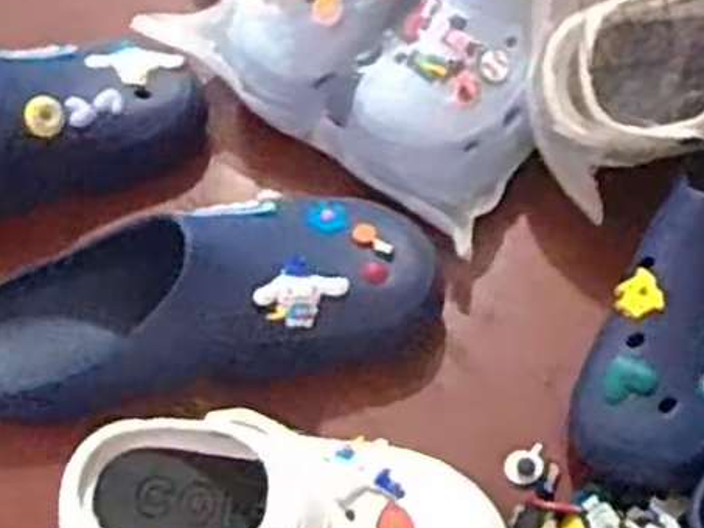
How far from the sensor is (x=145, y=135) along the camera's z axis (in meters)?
0.73

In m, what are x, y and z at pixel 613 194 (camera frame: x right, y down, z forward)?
(0.181, -0.048, 0.732)

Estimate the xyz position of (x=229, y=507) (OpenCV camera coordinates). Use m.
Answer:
(-0.070, 0.138, 0.594)

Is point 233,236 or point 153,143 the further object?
point 153,143

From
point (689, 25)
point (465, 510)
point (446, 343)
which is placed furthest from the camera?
point (446, 343)

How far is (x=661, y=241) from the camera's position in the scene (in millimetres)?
642

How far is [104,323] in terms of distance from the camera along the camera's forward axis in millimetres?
653

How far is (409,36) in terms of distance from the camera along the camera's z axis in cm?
70.8

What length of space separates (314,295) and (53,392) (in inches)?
6.75

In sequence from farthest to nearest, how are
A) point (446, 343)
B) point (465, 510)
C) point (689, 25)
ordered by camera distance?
point (446, 343), point (689, 25), point (465, 510)

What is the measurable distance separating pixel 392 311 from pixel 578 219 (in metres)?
0.17

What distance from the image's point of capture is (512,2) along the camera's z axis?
71.0cm

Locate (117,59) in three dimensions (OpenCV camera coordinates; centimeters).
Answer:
(-16.1, -14.0, 75.3)

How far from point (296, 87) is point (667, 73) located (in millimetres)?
244

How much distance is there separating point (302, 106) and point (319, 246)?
118 mm

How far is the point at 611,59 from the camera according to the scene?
2.160ft

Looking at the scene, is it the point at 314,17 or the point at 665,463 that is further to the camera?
the point at 314,17

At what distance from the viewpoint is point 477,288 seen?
0.72m

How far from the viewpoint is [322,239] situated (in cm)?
67.0

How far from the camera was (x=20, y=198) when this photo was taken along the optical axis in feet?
2.34

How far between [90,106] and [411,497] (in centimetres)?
34.2

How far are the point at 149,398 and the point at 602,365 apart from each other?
0.900ft
